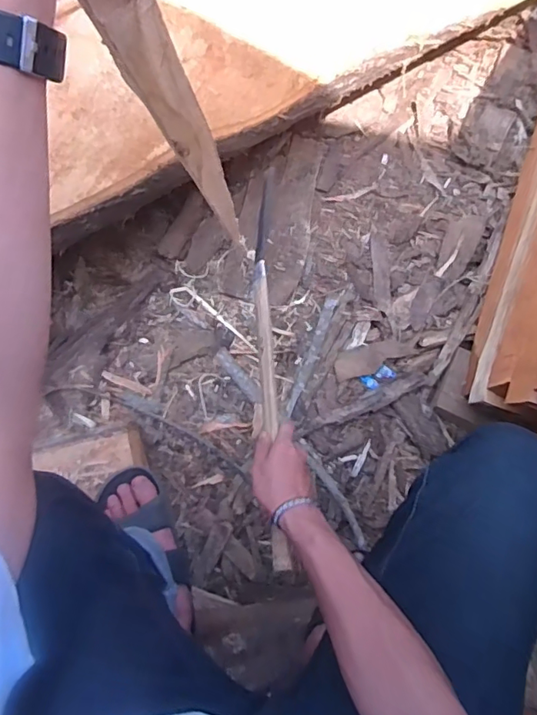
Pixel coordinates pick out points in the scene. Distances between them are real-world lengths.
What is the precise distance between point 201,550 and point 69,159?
672mm

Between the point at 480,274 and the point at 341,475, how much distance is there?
460 mm

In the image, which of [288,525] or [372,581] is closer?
[372,581]

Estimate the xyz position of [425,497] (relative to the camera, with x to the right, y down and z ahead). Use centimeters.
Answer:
(16.2, 14.5, 55.1)

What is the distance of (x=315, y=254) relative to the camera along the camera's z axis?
104.0 cm

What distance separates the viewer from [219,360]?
38.79 inches

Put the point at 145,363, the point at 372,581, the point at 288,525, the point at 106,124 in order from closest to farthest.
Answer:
the point at 372,581 → the point at 288,525 → the point at 106,124 → the point at 145,363

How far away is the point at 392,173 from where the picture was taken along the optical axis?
1.087 metres

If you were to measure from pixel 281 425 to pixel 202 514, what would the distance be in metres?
0.361

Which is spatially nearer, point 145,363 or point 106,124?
point 106,124

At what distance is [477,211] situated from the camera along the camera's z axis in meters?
1.078

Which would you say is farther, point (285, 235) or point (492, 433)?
point (285, 235)

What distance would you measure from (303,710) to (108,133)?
76.0 centimetres

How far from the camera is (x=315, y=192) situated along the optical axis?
106.2cm

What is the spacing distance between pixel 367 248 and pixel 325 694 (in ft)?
2.480

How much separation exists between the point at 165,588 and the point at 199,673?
0.147 metres

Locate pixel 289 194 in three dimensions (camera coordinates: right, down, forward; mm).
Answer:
(42, -326, 1061)

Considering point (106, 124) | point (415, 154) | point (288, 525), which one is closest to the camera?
point (288, 525)

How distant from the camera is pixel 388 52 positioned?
90.5 centimetres

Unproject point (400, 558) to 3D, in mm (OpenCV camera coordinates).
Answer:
(136, 208, 548)

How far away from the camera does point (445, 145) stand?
1.093m

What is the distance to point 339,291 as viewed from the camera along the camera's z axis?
103.0 cm

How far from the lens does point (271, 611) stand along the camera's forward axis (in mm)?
903
